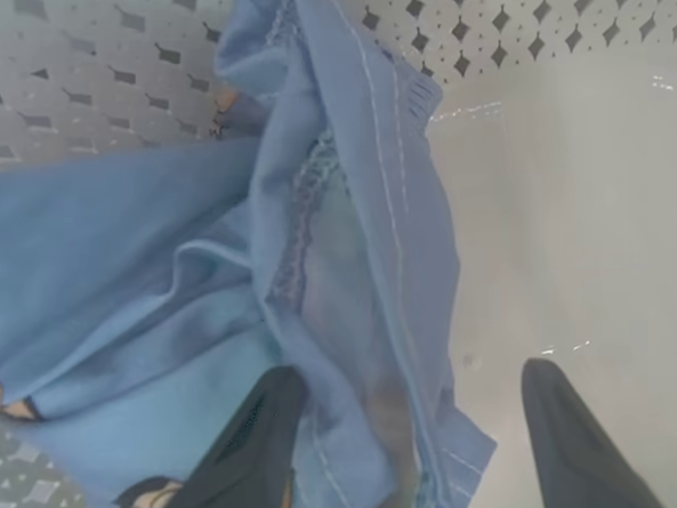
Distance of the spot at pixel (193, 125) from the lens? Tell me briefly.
The spot at pixel (193, 125) sits 0.186 m from the camera.
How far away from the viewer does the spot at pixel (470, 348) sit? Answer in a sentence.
The spot at pixel (470, 348) appears at a camera distance of 0.220 m.
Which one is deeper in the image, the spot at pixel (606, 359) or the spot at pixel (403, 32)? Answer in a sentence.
When the spot at pixel (403, 32) and the spot at pixel (606, 359) are compared by camera distance, the farther is the spot at pixel (606, 359).
